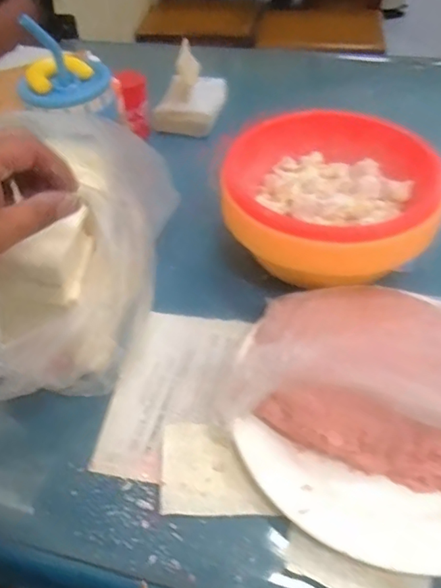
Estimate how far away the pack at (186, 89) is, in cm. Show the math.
Opposite edges: (188, 40), (151, 127)
Actual size ≈ 13.9 cm
Size in pixels = √((188 − 151)² + (127 − 40)²) = 95 px
Focal length ≈ 530 px
Distance from the camera = focal length × actual size ÷ size in pixels = 530 × 13.9 ÷ 95 = 77.5 cm
